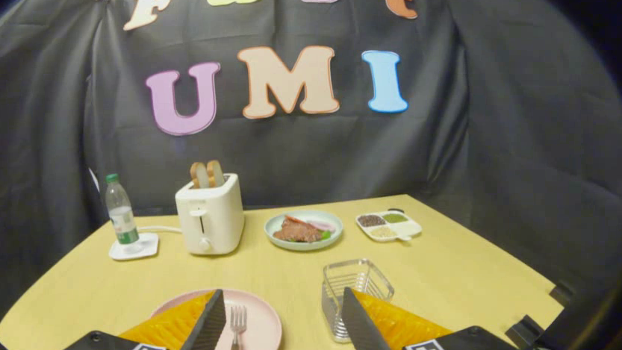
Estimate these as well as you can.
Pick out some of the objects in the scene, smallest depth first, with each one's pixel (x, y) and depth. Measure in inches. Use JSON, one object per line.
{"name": "metal wire basket", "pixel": [361, 275], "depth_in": 13.4}
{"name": "clear plastic bottle", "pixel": [119, 205], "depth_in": 20.1}
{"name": "white toaster", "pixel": [211, 219], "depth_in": 20.5}
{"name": "white divided sauce dish", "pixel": [386, 231], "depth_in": 23.3}
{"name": "white coaster", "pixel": [147, 244], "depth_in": 23.3}
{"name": "cooked meat", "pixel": [292, 229], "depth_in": 23.9}
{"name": "light blue plate", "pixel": [273, 225], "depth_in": 27.1}
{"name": "colorful letter cutout", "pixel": [311, 71], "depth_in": 30.4}
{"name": "colorful letter cutout", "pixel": [166, 117], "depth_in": 31.3}
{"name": "colorful letter cutout", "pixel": [387, 98], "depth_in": 31.8}

